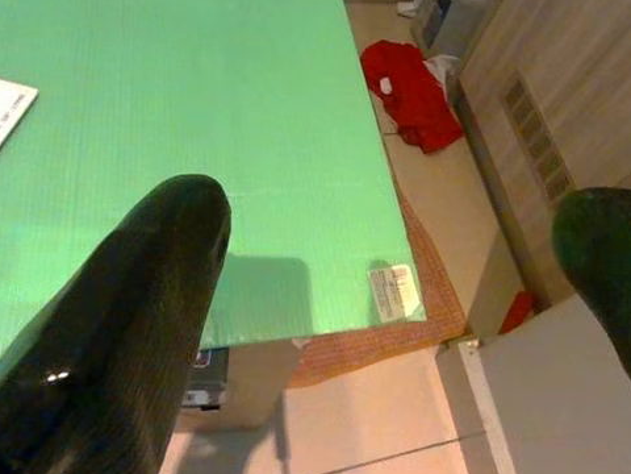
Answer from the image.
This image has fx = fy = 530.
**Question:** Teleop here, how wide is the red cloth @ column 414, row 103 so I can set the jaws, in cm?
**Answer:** 11.5 cm

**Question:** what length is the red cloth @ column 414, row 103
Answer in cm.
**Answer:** 24.3 cm

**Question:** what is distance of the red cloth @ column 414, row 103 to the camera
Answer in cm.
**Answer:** 97.8 cm

